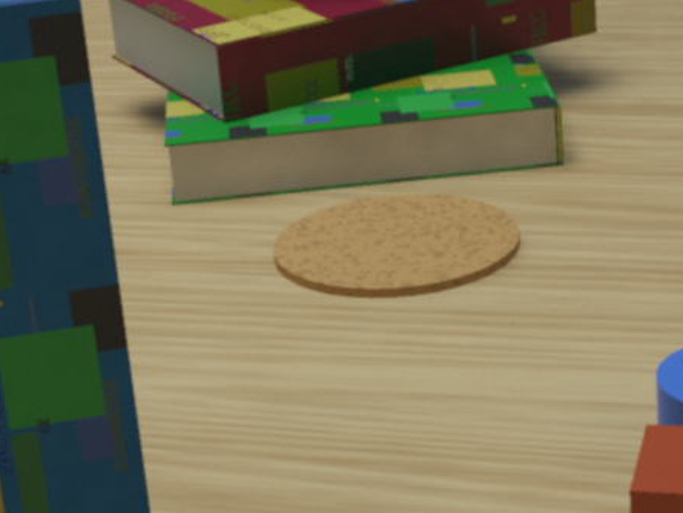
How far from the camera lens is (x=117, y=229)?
2.721 feet

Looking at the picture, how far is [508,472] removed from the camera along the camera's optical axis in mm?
610

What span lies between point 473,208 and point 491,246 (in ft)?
0.14

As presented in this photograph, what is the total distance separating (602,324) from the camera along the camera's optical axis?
703 millimetres

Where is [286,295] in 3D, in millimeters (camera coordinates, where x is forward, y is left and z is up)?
(750, 21, -15)

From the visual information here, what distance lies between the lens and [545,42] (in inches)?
36.44

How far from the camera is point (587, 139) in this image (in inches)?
34.78

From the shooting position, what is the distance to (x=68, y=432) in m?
0.46

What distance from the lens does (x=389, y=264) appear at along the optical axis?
759 millimetres

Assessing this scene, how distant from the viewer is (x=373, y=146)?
0.85m

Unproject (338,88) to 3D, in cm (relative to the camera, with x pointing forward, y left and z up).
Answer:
(88.0, 0.1, 7.4)
